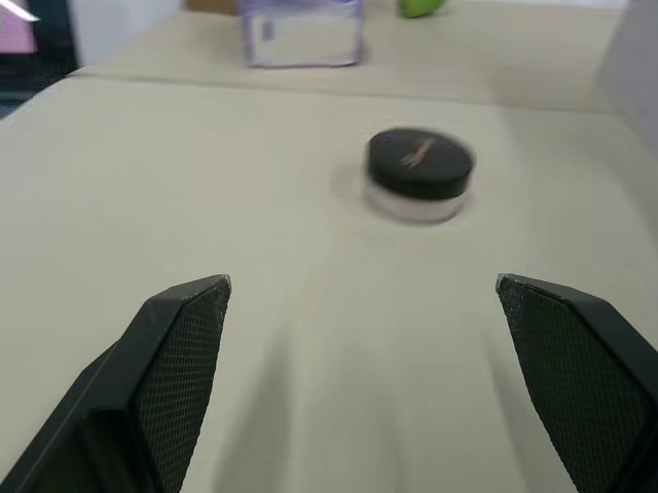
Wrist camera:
Measure the width of the compact seen at 418,169 from the image. Use mm. Tell me briefly. Answer: It measures about 49 millimeters.
Tell me how far into the scene the compact seen at 418,169 sits, measured from the camera. Use mm. Tell me briefly. Answer: Close to 188 millimeters.
